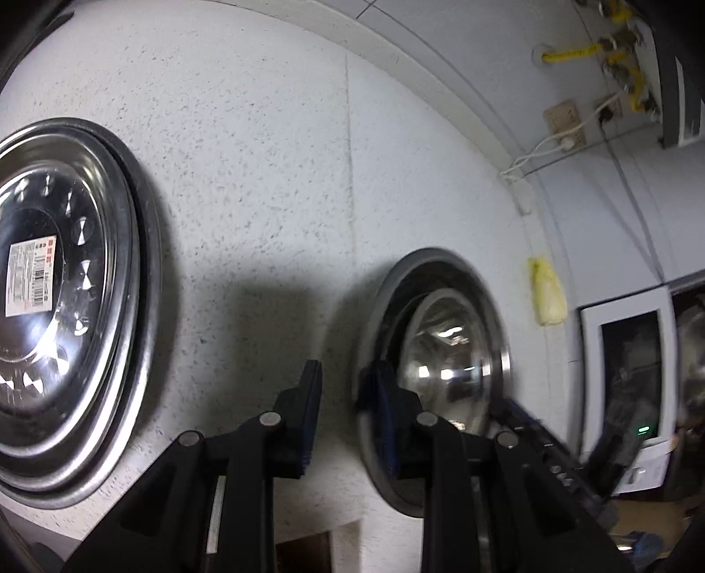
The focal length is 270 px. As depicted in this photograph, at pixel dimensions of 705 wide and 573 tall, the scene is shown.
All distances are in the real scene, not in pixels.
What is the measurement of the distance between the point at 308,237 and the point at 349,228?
0.129 feet

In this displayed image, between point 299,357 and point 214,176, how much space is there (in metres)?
0.128

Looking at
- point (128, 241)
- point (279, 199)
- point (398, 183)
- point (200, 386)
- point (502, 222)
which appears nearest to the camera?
point (128, 241)

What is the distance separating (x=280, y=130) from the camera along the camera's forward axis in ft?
0.607

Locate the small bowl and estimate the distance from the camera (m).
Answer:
(454, 353), 0.202 m

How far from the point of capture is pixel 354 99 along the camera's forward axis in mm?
258

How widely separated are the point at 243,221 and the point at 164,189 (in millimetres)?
56

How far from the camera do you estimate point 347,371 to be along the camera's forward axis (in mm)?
176

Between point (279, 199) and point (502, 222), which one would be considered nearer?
point (279, 199)

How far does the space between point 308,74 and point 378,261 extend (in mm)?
229

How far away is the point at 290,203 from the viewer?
17.8 centimetres

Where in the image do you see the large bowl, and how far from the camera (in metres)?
(423, 260), 0.166 metres

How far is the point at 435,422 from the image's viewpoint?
2.89 inches

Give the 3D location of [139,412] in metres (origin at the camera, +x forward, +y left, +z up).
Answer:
(0.096, 0.106, -0.058)

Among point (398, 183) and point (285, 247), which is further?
point (398, 183)

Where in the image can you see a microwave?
(626, 375)

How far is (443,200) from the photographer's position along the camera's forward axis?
0.310m

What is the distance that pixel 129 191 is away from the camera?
0.101 meters

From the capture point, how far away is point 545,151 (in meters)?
0.464

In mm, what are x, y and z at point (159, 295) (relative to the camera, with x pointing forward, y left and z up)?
(107, 91, 1)
